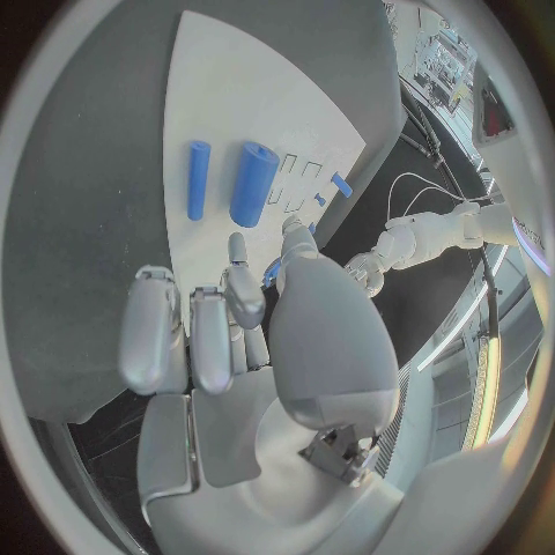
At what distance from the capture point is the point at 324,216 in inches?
17.27

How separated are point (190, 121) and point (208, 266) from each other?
144mm

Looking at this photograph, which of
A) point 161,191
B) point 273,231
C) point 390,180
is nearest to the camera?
point 161,191

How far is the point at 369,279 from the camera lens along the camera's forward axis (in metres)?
0.352

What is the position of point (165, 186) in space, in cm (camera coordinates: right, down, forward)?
(-7.7, -5.3, 9.1)

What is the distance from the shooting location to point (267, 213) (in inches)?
8.45

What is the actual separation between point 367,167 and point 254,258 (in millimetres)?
440

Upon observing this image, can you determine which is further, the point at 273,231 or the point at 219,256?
the point at 273,231

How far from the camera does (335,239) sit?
2.613 ft

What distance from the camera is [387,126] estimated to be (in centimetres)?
28.7

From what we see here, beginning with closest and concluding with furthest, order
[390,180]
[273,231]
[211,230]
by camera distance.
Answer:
1. [211,230]
2. [273,231]
3. [390,180]

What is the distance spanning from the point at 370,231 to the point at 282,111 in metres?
0.732

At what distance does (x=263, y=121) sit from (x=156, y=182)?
94mm

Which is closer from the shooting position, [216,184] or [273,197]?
[216,184]

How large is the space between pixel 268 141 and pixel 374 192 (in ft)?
2.341

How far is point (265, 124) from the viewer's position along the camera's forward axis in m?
0.111

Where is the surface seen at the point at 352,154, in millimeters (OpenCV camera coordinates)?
(169, -206, 263)

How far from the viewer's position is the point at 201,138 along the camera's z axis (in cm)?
8.7

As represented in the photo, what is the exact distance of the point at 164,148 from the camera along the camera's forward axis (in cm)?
7.3

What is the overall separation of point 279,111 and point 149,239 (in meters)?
0.147

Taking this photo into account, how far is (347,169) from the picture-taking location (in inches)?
11.78

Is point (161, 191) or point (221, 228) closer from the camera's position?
point (161, 191)

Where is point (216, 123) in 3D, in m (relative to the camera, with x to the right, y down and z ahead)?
(-0.039, -0.087, 0.086)
